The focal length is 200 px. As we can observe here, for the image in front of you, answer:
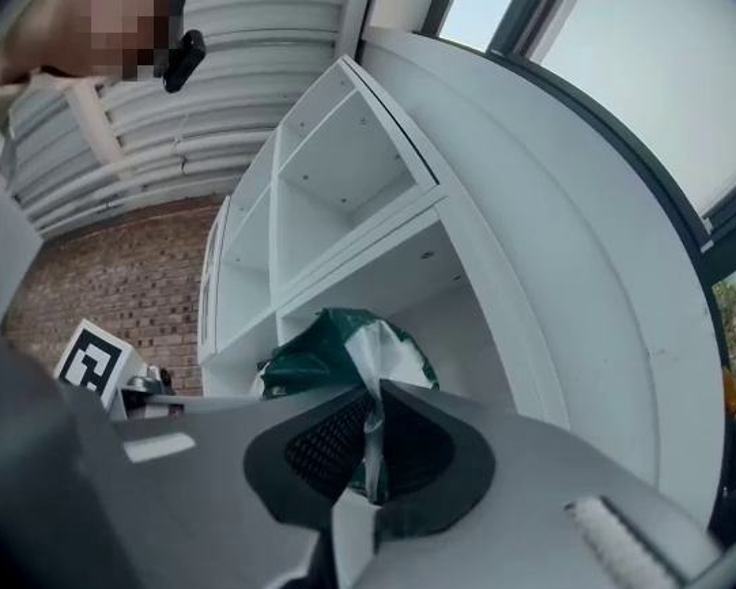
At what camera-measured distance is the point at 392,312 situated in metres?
0.407

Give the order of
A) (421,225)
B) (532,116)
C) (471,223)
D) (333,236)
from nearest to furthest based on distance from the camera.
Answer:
(471,223) → (421,225) → (532,116) → (333,236)

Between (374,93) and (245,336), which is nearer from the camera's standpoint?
(374,93)

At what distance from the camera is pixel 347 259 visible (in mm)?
217

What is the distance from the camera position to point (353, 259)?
21.2cm

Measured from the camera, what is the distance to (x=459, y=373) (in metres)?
0.340

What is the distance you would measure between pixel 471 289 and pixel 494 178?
0.203 meters

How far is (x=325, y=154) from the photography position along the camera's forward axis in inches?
15.06

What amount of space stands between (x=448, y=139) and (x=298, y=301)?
0.449 metres

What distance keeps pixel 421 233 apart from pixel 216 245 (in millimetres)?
784

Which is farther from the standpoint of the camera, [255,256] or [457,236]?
[255,256]

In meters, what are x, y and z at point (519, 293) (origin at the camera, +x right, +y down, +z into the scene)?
(0.099, 0.000, 0.116)

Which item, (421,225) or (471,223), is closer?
(471,223)

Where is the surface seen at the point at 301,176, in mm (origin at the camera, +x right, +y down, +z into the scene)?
(-157, -271, 420)

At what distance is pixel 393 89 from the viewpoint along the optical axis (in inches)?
21.20

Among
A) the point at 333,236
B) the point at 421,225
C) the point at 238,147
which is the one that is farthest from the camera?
the point at 238,147

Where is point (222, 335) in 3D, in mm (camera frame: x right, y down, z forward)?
(-443, 130, 555)

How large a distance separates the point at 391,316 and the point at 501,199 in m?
0.308

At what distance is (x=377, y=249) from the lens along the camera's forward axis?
19.3 centimetres

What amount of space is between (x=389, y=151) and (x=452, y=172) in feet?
1.109

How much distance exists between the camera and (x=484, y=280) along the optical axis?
13.0 cm

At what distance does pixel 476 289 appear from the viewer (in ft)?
0.436

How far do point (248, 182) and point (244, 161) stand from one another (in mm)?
691
